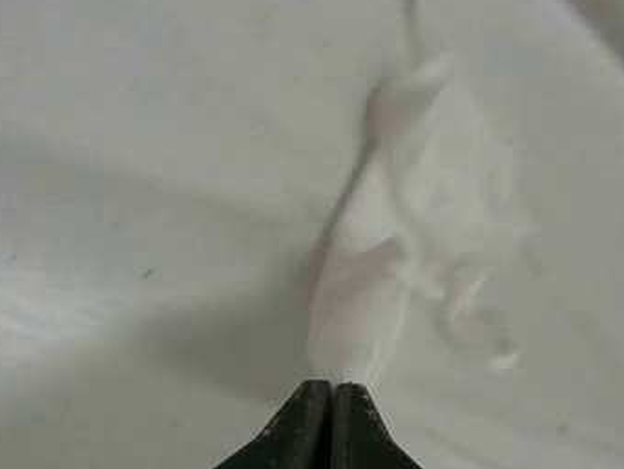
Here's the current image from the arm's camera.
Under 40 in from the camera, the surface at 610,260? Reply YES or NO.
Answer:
YES
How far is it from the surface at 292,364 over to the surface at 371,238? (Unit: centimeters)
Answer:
~9.3 cm
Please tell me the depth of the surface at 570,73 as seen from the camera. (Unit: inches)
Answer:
~24.0 in
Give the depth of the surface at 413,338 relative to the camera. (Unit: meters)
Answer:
~0.412 m
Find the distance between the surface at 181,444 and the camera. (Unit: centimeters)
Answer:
~30.1 cm
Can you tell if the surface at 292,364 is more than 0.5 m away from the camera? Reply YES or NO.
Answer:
NO
